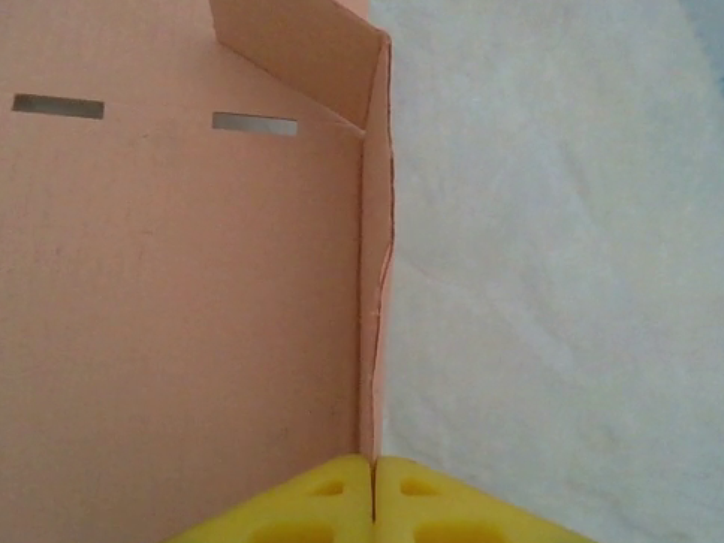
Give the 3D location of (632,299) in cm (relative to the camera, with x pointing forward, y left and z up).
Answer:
(27.9, -12.9, -1.4)

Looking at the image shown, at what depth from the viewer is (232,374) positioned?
140 millimetres

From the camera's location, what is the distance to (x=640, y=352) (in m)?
0.277

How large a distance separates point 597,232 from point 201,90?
0.194 m

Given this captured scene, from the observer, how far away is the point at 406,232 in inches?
8.15

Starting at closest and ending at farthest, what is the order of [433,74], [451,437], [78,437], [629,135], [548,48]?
[78,437] < [451,437] < [433,74] < [548,48] < [629,135]

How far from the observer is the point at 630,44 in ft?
1.049

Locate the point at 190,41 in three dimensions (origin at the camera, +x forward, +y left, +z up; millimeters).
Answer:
(158, 46, 62)

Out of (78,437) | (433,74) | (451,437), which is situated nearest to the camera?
(78,437)

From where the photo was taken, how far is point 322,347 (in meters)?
0.146

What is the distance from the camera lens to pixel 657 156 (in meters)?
0.316

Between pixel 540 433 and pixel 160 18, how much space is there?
0.194 m

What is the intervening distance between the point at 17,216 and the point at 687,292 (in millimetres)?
309

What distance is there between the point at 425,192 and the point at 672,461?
7.17 inches

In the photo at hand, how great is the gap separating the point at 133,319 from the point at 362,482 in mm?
79

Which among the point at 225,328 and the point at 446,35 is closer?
the point at 225,328

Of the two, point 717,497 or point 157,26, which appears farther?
point 717,497

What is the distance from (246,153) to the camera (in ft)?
0.507

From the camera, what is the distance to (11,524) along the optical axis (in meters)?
0.121

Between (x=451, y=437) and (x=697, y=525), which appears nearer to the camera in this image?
(x=451, y=437)

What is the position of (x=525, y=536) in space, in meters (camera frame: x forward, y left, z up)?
(0.067, -0.019, -0.030)

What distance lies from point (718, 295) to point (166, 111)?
31.4 cm

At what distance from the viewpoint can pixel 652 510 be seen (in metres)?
0.262
